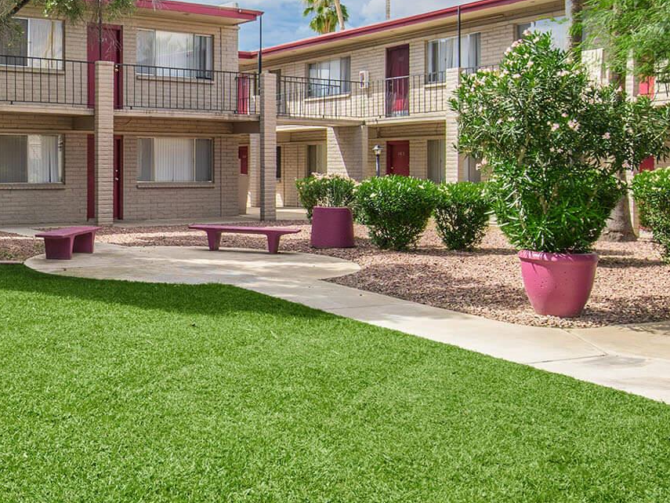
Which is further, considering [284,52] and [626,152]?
[284,52]

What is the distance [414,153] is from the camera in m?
28.8

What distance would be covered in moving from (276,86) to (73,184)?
252 inches

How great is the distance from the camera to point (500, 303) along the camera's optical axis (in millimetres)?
11200

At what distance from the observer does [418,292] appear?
1185cm

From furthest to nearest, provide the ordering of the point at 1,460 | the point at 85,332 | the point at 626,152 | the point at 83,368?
the point at 626,152 → the point at 85,332 → the point at 83,368 → the point at 1,460

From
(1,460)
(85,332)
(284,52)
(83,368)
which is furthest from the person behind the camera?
(284,52)

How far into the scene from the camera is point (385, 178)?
56.2 feet

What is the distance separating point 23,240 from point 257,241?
482 cm

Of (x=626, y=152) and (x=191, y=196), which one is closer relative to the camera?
(x=626, y=152)

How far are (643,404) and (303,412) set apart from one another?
2365mm

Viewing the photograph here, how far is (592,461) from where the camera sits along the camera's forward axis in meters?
5.34

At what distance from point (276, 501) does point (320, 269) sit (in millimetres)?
9886

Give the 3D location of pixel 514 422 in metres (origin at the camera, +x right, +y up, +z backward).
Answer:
(1.02, -1.01, -5.96)

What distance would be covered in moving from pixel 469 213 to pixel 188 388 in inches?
434

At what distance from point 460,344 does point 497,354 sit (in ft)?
1.48

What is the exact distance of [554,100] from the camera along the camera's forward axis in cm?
998

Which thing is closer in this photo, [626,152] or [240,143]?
[626,152]

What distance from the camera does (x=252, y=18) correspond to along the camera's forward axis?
2455 cm

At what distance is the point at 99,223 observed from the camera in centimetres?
2207

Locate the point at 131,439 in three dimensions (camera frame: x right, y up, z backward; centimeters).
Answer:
(-116, -105, -500)

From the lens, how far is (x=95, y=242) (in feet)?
58.1

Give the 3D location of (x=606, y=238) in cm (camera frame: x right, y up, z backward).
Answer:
(524, 38, -1975)
